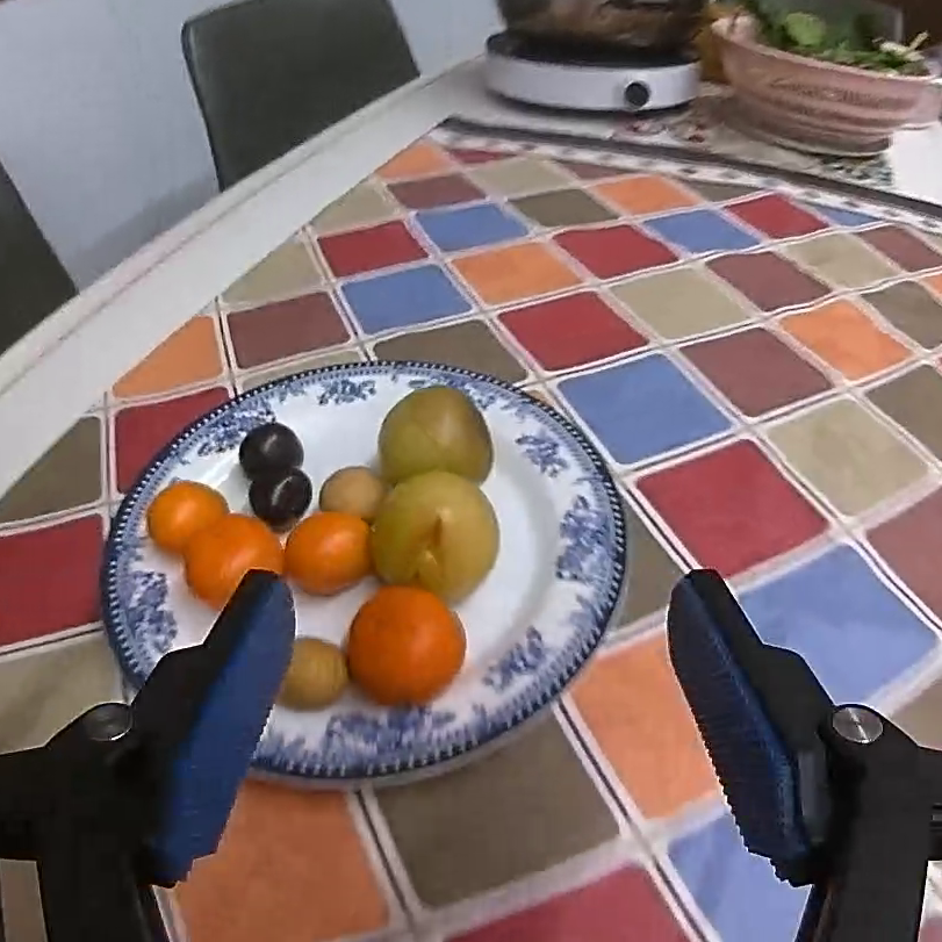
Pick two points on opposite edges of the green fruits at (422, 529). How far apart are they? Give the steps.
Physical span ≈ 4.6 cm
Opposite edges: (376, 515), (498, 553)
Apparent span = √((498 - 376)² + (553 - 515)²) = 128 px
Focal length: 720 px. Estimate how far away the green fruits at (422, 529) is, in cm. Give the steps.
Depth = focal length · physical span / apparent span = 720 · 4.6 / 128 = 25.9 cm
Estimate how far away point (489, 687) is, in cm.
23.1
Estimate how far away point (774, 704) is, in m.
0.08
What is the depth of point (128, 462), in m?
0.34
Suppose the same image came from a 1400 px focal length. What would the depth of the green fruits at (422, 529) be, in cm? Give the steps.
Depth = focal length · physical span / apparent span = 1400 · 4.6 / 128 = 50.3 cm
